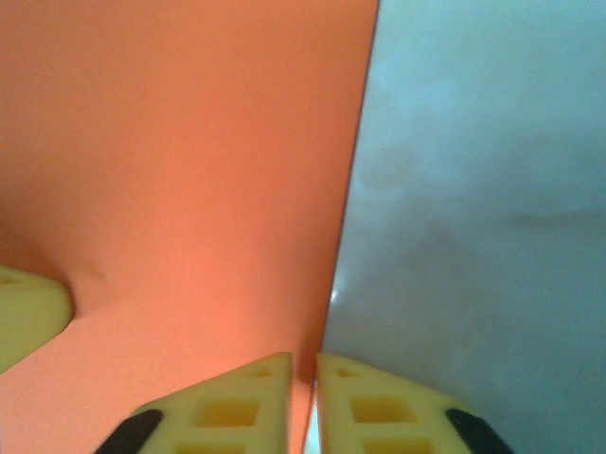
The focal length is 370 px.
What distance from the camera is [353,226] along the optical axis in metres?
0.083

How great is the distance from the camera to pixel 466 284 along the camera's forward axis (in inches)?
2.83

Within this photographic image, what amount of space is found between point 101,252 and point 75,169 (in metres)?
0.024

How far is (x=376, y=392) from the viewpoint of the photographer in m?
0.071

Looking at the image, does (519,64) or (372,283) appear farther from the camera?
(372,283)

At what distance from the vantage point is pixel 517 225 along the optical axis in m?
0.065

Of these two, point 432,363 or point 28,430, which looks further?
point 28,430

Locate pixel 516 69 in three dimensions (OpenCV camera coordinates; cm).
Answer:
(3.5, -2.7, 6.1)

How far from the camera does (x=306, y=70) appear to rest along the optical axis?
80 millimetres

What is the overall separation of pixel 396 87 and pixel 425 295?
42mm

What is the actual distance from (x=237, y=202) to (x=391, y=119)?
0.041 metres

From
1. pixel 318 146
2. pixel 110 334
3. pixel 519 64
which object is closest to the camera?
pixel 519 64

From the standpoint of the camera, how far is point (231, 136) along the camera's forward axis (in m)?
0.089

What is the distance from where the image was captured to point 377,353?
0.280ft

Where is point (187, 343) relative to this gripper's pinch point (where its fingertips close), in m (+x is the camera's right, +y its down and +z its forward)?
(-0.033, -0.004, 0.010)

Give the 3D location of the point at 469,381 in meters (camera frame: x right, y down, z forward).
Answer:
(0.034, 0.031, 0.075)

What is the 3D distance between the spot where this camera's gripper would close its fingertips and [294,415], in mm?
16

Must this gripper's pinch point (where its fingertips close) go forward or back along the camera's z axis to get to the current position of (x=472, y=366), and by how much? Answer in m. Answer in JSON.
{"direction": "back", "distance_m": 0.019}

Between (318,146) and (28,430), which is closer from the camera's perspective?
(318,146)

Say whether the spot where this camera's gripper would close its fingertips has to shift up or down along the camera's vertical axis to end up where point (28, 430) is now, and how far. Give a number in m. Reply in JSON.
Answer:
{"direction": "down", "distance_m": 0.033}

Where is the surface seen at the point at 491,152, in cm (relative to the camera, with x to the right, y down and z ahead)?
(3.3, -1.4, 6.5)

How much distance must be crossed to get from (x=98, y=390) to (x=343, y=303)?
0.084m

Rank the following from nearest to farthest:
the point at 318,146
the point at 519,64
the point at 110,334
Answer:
the point at 519,64, the point at 318,146, the point at 110,334

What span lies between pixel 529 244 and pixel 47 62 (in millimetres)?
122

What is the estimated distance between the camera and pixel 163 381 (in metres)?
0.108

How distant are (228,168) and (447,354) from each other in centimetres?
6.4

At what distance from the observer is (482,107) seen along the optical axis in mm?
65
